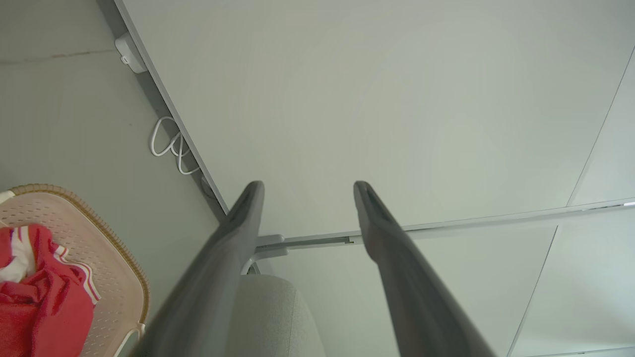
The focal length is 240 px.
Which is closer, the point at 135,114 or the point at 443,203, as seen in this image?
the point at 135,114

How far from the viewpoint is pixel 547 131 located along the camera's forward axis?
66.8 cm

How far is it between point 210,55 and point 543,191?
1089 mm

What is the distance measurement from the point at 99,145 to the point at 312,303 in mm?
1093

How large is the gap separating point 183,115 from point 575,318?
1957 millimetres

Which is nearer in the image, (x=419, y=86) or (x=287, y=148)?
(x=419, y=86)

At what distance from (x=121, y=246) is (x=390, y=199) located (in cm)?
72.1

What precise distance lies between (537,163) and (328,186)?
646 mm

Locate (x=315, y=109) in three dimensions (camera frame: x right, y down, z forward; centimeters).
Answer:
(-0.7, -17.0, 67.3)

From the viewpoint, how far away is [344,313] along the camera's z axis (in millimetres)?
1248

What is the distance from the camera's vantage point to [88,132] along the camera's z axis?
0.516 meters

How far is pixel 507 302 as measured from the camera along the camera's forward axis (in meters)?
1.093

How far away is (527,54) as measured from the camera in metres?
0.569

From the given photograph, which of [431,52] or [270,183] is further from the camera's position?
[270,183]

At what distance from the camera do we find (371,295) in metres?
1.151

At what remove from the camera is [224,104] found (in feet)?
2.225

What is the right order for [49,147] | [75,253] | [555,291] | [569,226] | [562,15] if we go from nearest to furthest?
[75,253] → [49,147] → [562,15] → [569,226] → [555,291]

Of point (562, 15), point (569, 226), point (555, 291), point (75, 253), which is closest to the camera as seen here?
point (75, 253)

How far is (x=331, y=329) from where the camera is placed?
135.4cm

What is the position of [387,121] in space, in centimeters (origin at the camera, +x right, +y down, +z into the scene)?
(19.5, -13.9, 68.3)

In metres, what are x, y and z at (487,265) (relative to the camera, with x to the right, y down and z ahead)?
(0.686, 0.385, 0.968)

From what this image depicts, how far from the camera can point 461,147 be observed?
0.712 meters

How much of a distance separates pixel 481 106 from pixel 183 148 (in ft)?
2.981
